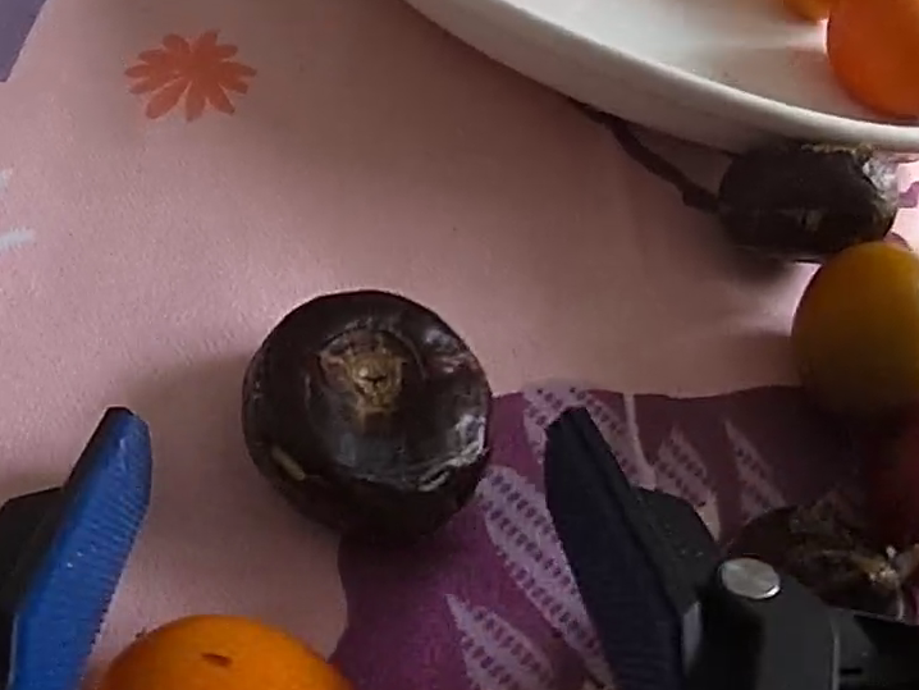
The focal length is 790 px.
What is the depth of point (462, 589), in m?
0.119
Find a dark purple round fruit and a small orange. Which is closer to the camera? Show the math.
Dark purple round fruit: at (366, 400), depth ~ 11.6 cm
Small orange: at (892, 35), depth ~ 17.1 cm
Comparison: 11.6 < 17.1
Closer to the camera: dark purple round fruit
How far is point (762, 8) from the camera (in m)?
0.226
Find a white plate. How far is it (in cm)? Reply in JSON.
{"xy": [650, 12], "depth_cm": 21.9}
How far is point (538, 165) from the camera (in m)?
0.180
